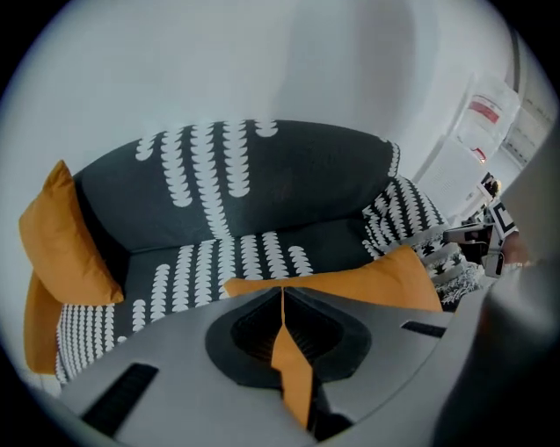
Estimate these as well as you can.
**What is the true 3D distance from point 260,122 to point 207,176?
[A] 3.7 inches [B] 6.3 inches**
B

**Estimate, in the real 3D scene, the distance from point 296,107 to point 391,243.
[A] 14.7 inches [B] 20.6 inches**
B

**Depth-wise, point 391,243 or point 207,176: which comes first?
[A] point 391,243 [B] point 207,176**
B

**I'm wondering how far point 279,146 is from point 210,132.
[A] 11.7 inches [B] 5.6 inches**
B

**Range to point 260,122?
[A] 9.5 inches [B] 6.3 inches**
A

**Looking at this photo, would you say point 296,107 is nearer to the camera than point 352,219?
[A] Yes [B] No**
A

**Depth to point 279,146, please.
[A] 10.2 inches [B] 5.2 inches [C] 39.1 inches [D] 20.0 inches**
A

